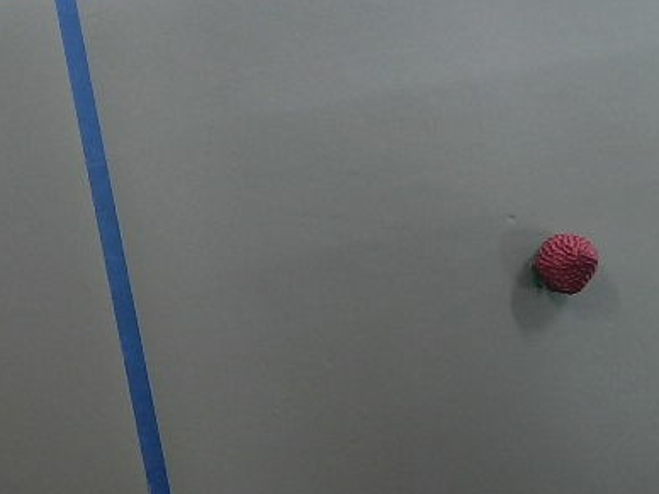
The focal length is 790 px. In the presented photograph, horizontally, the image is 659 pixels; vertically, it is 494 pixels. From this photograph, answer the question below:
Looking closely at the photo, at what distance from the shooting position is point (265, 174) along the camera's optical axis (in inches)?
15.57

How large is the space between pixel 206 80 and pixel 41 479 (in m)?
0.206

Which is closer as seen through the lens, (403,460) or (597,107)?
(403,460)

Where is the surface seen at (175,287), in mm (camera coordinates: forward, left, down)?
(384, 75, 20)

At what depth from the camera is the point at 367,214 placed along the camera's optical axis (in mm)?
405

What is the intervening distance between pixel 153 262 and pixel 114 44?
109mm

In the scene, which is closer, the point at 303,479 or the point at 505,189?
the point at 303,479

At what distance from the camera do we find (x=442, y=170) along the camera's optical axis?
0.414 meters

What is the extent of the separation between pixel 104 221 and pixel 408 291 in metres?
0.156

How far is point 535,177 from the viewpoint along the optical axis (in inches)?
16.72

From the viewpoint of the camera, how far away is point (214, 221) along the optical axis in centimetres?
38.9

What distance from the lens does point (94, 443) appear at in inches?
14.66

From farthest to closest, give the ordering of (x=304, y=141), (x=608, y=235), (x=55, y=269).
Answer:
(x=608, y=235) → (x=304, y=141) → (x=55, y=269)

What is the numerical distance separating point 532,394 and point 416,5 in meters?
0.213

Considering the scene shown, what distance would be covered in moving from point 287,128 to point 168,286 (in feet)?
0.325

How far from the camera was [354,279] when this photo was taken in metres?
0.402

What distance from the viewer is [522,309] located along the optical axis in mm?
419

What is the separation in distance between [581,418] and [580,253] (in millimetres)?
92

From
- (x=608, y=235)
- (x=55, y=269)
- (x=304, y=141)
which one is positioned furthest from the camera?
(x=608, y=235)

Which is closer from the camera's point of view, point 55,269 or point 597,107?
point 55,269

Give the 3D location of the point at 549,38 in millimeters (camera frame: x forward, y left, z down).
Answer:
(431, -119, -114)

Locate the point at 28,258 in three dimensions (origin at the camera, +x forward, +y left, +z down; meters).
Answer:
(0.371, 0.143, 0.006)

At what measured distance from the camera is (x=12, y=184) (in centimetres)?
37.1
